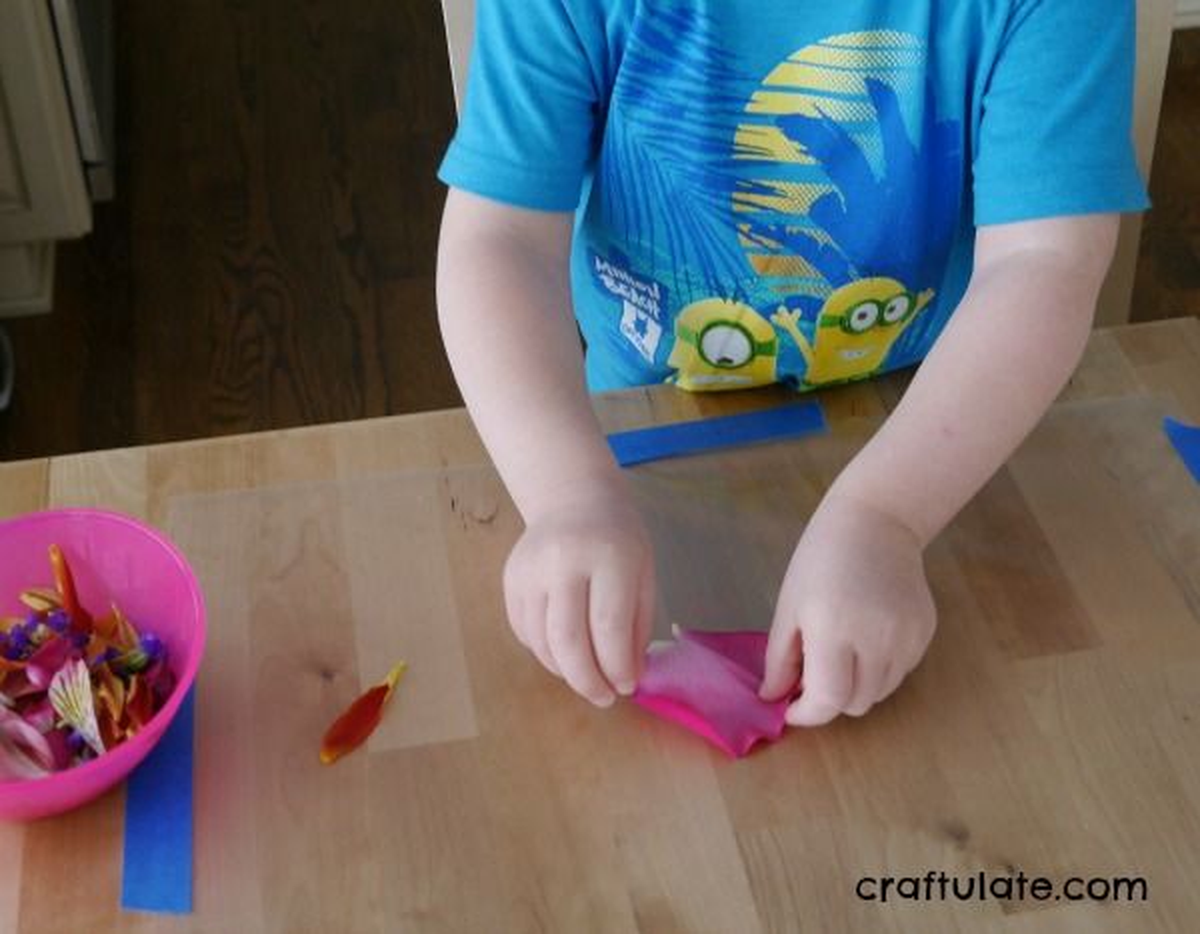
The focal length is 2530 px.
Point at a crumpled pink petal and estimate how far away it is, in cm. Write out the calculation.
Position in the image: (713, 689)
Edges: (647, 655), (783, 725)
Apparent size = √((783 - 647)² + (725 - 655)²) = 153 px
Real size ≈ 5.9 cm
Depth = focal length × real size / apparent size = 2530 × 5.9 / 153 = 97.6 cm
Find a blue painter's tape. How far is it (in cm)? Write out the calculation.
Position in the image: (161, 825)
Edges: (151, 911), (193, 689)
Apparent size = √((193 - 151)² + (911 - 689)²) = 226 px
Real size ≈ 8.4 cm
Depth = focal length × real size / apparent size = 2530 × 8.4 / 226 = 94.0 cm
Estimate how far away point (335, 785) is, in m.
0.949
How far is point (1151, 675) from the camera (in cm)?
98.2
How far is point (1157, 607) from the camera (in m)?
1.010
